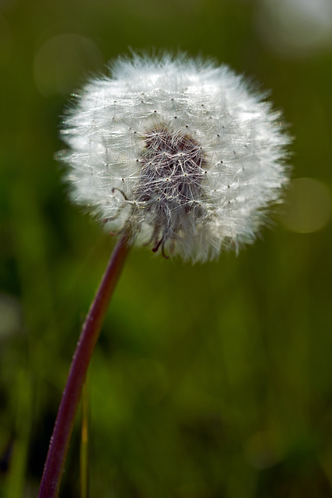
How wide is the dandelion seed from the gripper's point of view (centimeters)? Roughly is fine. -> Close to 4 centimetres.
